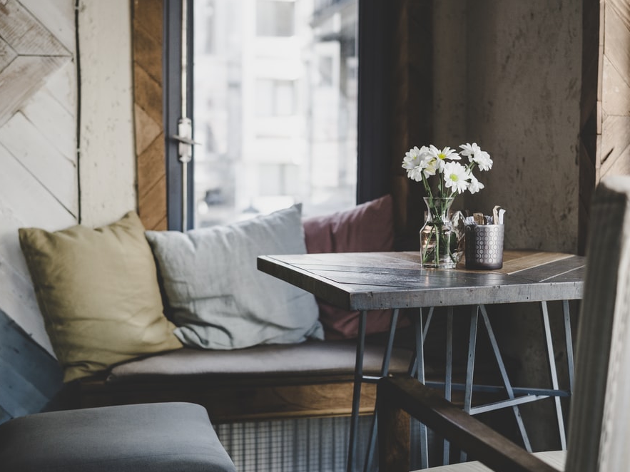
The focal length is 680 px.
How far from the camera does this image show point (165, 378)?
217 centimetres

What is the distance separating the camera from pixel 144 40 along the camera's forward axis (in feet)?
8.55

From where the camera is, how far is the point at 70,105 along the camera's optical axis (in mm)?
2562

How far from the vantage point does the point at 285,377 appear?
2220 millimetres

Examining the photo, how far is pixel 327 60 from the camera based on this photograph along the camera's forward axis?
2.91m

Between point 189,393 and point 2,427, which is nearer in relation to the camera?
point 2,427

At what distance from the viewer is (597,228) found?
742 mm

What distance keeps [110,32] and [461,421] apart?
2.15m

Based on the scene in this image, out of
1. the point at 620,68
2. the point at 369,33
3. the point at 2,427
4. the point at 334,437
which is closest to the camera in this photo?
the point at 2,427

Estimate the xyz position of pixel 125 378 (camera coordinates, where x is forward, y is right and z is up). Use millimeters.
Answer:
(2165, -598, -453)

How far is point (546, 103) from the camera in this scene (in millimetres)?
2344

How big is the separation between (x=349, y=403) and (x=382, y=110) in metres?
1.30

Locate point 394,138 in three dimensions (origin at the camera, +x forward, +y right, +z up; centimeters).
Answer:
(290, 34, 41)

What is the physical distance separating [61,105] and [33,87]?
114 millimetres

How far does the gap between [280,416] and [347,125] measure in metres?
1.31

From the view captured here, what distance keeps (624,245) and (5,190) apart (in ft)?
7.59

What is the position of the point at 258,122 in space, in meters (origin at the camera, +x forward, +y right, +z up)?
(2.82, -0.23, 0.47)

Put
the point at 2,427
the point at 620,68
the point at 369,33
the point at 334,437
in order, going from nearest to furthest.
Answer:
the point at 2,427
the point at 620,68
the point at 334,437
the point at 369,33

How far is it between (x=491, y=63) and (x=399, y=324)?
3.59 ft

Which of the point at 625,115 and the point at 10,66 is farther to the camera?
the point at 10,66

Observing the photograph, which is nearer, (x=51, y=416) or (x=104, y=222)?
(x=51, y=416)

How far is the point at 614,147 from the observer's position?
6.69 ft

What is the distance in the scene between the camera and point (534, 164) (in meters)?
2.43
